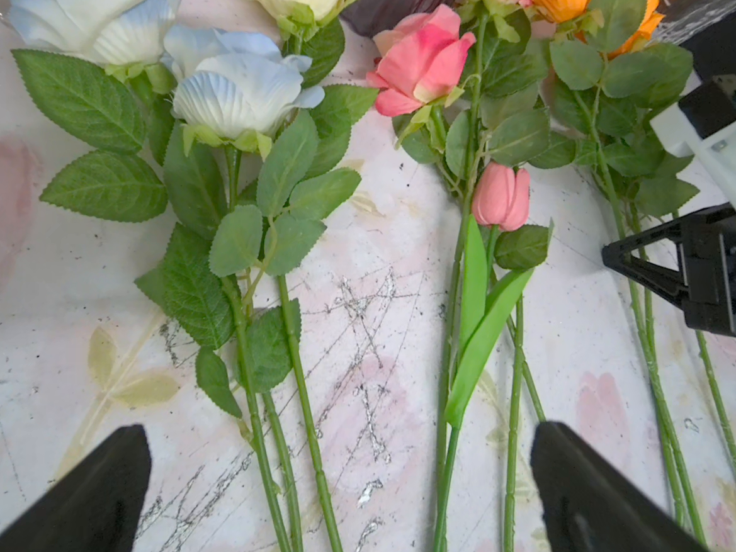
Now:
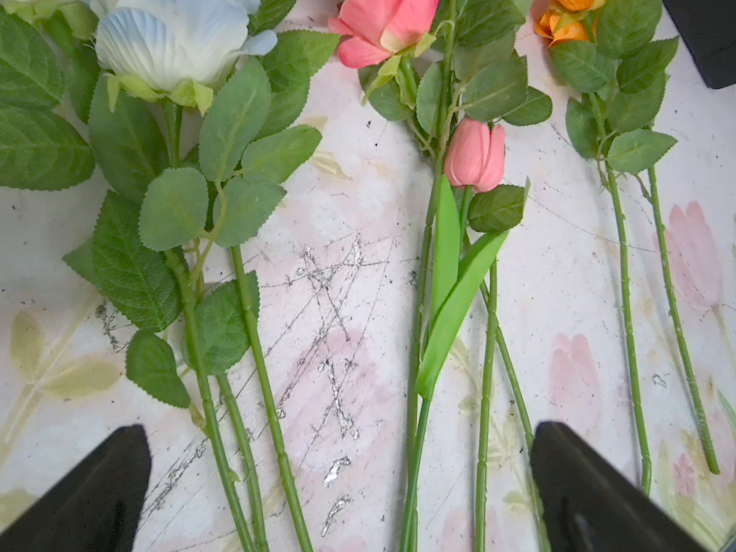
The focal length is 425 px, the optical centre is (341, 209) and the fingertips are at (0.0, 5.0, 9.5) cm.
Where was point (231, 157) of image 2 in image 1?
[281, 195]
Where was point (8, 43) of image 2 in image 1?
[105, 99]
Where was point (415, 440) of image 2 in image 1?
[444, 467]
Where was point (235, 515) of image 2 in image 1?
[277, 527]
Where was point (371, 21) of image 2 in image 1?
[406, 76]
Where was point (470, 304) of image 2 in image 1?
[497, 338]
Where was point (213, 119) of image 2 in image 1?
[270, 163]
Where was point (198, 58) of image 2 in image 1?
[259, 112]
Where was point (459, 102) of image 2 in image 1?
[485, 147]
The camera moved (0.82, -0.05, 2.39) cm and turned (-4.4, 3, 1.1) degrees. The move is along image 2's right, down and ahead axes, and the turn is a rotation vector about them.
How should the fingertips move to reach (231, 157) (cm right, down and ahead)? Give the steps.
Same point in image 1: (281, 195)
Lens distortion: small
With the camera's turn undone = (281, 195) rotated by (4.4, -3, -1.1) degrees = (257, 163)
Disparity in x = 257 − 231 = 26 px
Pixels from centre = 257 − 341 = -84 px
Depth = (focal length × move right − pixels from centre × move ahead) ÷ disparity = (425 × 0.82 − (-84) × 2.39) ÷ 26 = (348.5 − (-200.76)) ÷ 26 = 549.26 ÷ 26 = 21.1 cm
Right of the camera ≈ -5.4 cm
Down from the camera ≈ -2.4 cm
Offset = (right, down, depth) − fingertips = (-5.4, -2.4, 21.1) − (0.0, 5.0, 9.5) = (-5.4, -7.4, 11.6) cm
Would the fingertips close on that exact spot? no
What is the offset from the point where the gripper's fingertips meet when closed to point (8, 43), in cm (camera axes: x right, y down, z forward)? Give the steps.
Same point in image 1: (105, 99)
Lens distortion: small
With the camera's turn undone = (105, 99) rotated by (4.4, -3, -1.1) degrees = (66, 64)
Disparity in x = 66 − 8 = 58 px
Pixels from centre = 66 − 341 = -275 px
Depth = (focal length × move right − pixels from centre × move ahead) ÷ disparity = (425 × 0.82 − (-275) × 2.39) ÷ 58 = (348.5 − (-657.25)) ÷ 58 = 1005.75 ÷ 58 = 17.3 cm
Right of the camera ≈ -13.6 cm
Down from the camera ≈ -6.3 cm
Offset = (right, down, depth) − fingertips = (-13.6, -6.3, 17.3) − (0.0, 5.0, 9.5) = (-13.6, -11.3, 7.8) cm
Would the fingertips close on that exact spot? no
